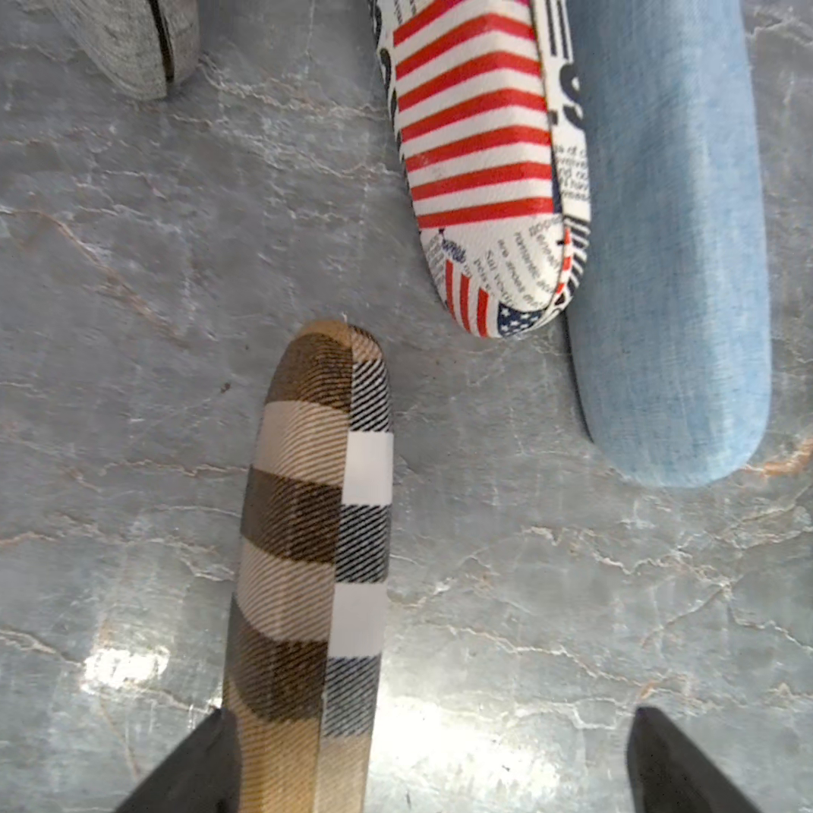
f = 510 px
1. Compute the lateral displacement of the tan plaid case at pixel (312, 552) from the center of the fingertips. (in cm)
Left by 2.4 centimeters.
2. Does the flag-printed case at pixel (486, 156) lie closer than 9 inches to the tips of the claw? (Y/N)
Y.
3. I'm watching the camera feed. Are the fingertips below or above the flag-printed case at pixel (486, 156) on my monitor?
Below.
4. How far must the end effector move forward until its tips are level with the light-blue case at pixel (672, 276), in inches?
~3.4 inches.
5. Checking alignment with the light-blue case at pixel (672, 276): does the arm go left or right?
Right.
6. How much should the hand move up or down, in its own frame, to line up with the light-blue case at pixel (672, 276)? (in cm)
Up by 6.4 centimeters.
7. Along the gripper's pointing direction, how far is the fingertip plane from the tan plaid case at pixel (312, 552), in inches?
~1.1 inches.
